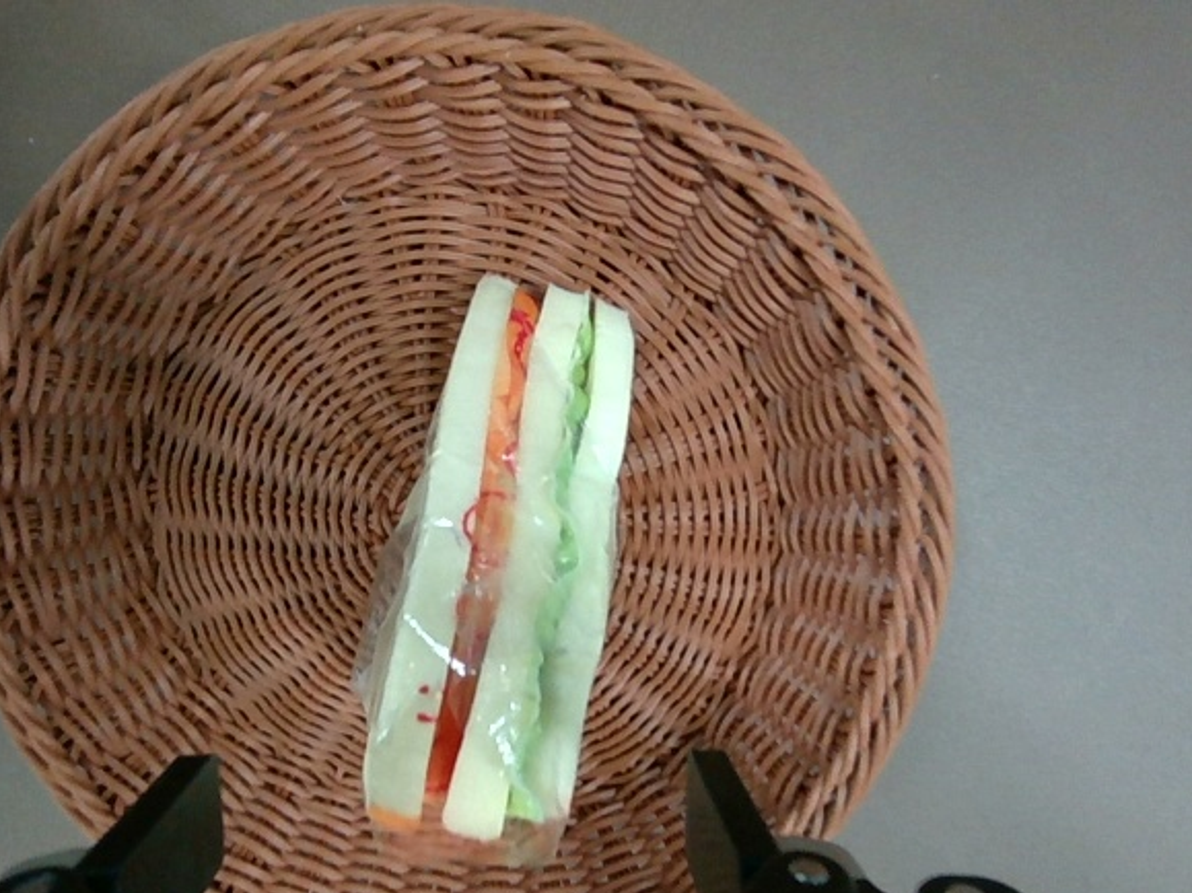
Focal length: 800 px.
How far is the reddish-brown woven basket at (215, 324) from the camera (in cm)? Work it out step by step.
True span ≈ 29.2 cm
Edges: (41, 770), (846, 216)
Apparent span = sqrt((846 - 41)^2 + (770 - 216)^2) = 977 px
Distance from the camera = focal length * true span / apparent span = 800 * 29.2 / 977 = 23.9 cm
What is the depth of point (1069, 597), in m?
0.280
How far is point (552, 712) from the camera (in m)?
0.179
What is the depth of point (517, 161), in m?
0.239
